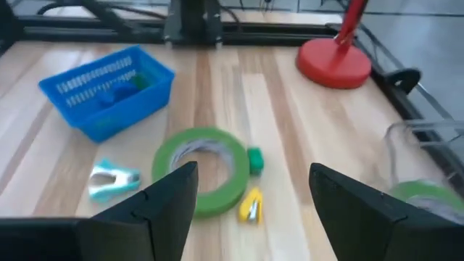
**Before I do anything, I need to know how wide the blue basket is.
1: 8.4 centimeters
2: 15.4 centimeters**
2

